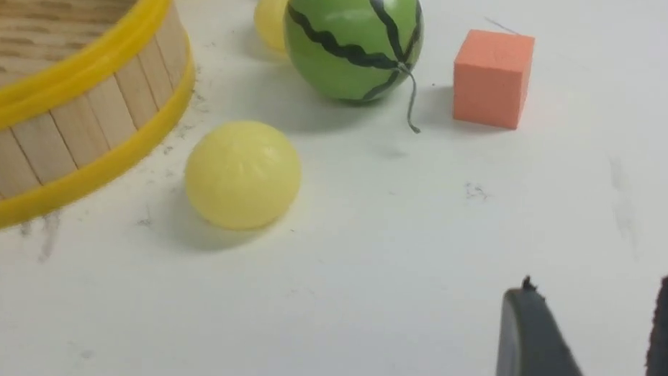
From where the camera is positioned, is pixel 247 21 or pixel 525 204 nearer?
pixel 525 204

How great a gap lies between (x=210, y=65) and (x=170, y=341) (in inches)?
8.01

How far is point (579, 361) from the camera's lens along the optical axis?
24.0 cm

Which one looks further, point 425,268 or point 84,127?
point 84,127

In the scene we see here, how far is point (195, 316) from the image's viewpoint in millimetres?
276

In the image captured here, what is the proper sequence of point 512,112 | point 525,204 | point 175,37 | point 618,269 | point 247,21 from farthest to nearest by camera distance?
point 247,21
point 175,37
point 512,112
point 525,204
point 618,269

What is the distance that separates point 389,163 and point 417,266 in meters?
0.068

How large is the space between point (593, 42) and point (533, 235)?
0.533ft

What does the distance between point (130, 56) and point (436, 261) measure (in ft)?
0.592

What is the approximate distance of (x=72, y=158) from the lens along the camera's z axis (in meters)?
0.325

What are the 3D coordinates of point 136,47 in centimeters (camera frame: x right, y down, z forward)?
(-9.9, -7.1, 32.8)

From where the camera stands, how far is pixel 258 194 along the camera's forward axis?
0.957 ft

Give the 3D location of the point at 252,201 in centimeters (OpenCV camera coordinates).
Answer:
(-3.7, 0.6, 29.2)

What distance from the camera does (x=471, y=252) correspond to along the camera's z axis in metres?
0.283

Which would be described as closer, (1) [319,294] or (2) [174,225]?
(1) [319,294]

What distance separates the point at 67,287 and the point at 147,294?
39 mm

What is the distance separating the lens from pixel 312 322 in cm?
26.7

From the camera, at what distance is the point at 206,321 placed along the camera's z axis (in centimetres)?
27.4

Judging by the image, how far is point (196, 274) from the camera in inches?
11.53

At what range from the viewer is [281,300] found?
27.7cm

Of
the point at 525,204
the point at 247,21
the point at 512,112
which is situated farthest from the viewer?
the point at 247,21

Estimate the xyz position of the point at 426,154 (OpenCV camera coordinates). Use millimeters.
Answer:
(47, -17, 333)

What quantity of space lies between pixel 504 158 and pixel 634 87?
91 mm
